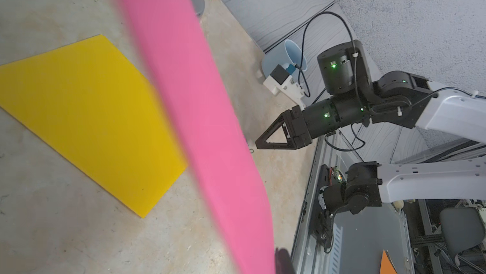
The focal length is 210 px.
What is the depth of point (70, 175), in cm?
22.8
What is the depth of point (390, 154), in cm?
79.1
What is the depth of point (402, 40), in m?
0.561
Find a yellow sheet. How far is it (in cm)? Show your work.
Location: (76, 93)
Opposite edges: (55, 149), (126, 59)
Size in pixels = √((126 - 55)² + (149 - 59)²) = 115 px
Actual size ≈ 14.6 cm
Depth = focal length × actual size / size in pixels = 210 × 14.6 / 115 = 26.7 cm
